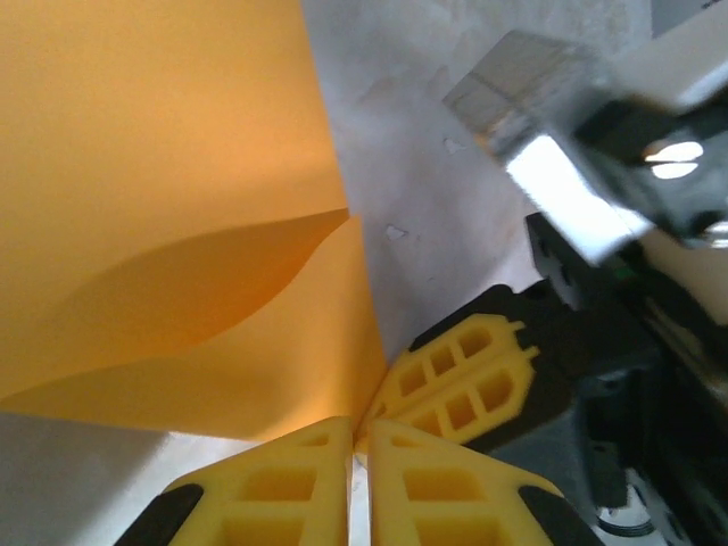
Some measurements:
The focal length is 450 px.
**Question:** Which of the spot at (681, 226) and the spot at (488, 292) is the camera farther from?
**Answer:** The spot at (488, 292) sits farther back.

**Question:** Which of the spot at (499, 185) and the spot at (416, 456) is the camera farther from?
**Answer:** The spot at (499, 185) sits farther back.

**Question:** Which of the spot at (538, 232) and the spot at (167, 365) is the camera farther from?
**Answer:** The spot at (538, 232) sits farther back.

**Question:** What's the range from the camera to the spot at (615, 196)? (Unit: cm)
**Answer:** Approximately 7.6 cm.

